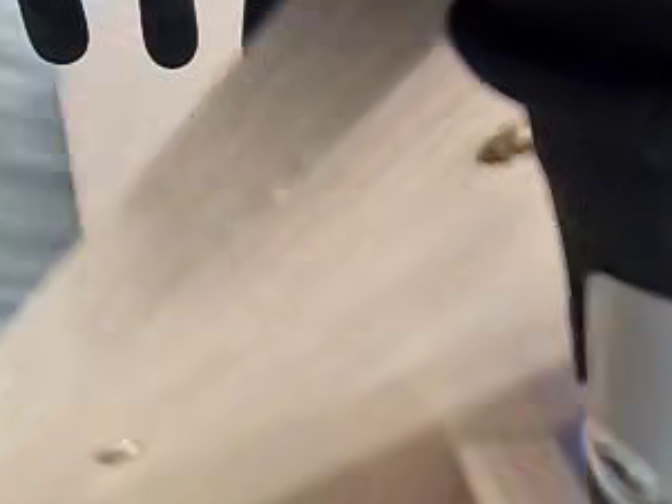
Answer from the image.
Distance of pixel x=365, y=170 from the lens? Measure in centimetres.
It's roughly 10.5 centimetres from the lens.
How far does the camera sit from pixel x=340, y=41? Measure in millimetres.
The camera is 86 millimetres from pixel x=340, y=41.
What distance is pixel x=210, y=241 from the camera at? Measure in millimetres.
Somewhere near 111 millimetres.
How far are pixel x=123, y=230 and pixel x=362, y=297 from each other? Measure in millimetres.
About 68 millimetres, straight-line.
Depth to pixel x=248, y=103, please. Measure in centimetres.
Depth: 9.8 centimetres.
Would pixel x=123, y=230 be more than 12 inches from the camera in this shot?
no
